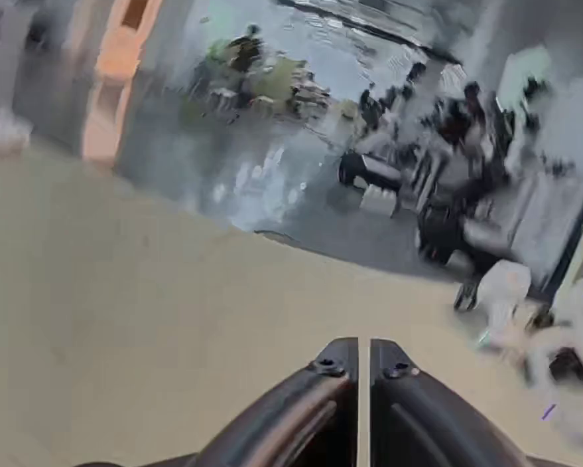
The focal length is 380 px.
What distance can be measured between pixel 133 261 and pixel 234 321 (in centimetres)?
25.7

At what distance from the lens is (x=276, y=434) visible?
0.073 metres

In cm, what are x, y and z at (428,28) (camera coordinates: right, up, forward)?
(217.6, 338.4, 528.7)

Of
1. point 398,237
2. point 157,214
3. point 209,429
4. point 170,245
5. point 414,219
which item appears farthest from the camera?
point 414,219

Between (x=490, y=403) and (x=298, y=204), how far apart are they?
252.2cm

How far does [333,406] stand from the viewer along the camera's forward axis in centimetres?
8.4

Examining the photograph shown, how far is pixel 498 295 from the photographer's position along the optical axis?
749 mm

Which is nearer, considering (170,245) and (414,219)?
(170,245)

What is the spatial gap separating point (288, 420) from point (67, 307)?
2.002 ft

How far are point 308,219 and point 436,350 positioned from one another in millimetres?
2052

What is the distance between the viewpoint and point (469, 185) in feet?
8.062

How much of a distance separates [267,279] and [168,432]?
430 millimetres

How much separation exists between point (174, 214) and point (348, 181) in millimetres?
3066

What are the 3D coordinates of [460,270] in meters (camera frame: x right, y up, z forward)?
(1.103, -0.266, 2.317)

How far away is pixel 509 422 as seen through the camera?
47.3 centimetres

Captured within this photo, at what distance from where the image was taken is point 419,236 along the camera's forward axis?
271.9 centimetres

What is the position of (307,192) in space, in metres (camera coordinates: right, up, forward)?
(0.137, 0.353, 3.302)

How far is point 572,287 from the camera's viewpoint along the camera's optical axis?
744 mm

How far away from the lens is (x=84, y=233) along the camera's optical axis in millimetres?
778

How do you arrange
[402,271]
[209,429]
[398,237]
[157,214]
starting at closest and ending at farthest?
[209,429]
[157,214]
[402,271]
[398,237]

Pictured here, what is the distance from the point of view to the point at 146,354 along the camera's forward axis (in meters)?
0.518

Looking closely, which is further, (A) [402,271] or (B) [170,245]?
(A) [402,271]

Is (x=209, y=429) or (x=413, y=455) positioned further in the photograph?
(x=209, y=429)
